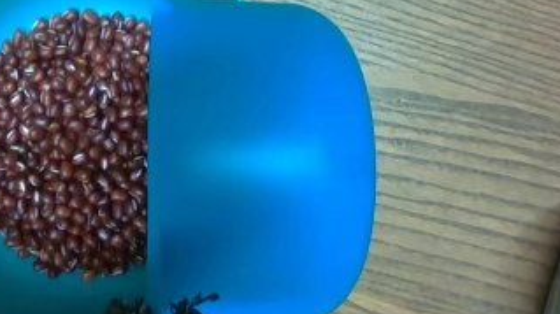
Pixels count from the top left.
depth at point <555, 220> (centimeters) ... 33.2
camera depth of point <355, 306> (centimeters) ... 31.9
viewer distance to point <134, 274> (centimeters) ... 25.1
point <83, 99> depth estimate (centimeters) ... 23.7
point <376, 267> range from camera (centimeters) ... 32.0
